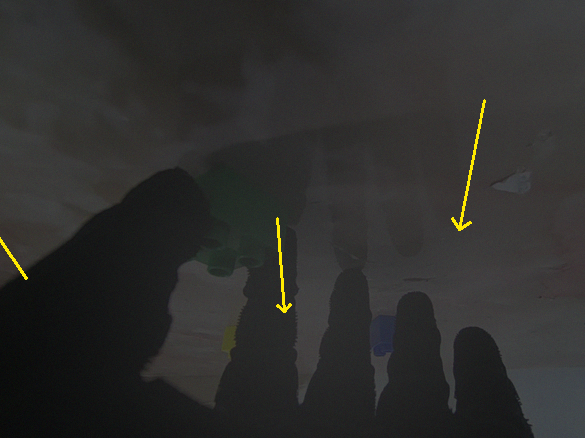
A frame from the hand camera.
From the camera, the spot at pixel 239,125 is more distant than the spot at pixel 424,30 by 27 millimeters.
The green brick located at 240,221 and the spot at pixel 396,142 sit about 54 millimeters from each other.
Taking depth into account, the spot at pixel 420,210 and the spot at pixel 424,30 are 71 millimeters apart.
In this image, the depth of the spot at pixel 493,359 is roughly 122 millimeters.
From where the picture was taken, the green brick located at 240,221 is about 109 millimeters away.
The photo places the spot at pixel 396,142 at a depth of 98 millimeters.
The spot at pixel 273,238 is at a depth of 118 millimeters.
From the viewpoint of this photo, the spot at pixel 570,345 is 300 millimeters away.
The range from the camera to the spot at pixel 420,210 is 127 millimeters.
